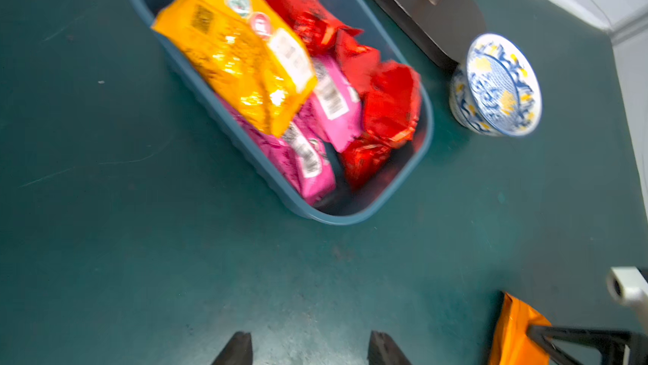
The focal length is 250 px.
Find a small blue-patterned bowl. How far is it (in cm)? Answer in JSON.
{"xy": [495, 98], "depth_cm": 33.2}
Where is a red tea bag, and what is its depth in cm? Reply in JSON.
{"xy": [293, 2], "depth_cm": 20.0}
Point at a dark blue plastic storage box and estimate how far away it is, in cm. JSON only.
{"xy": [346, 8], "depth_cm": 23.1}
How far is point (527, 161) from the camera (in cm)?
36.6
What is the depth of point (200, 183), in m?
0.217
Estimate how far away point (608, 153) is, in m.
0.444
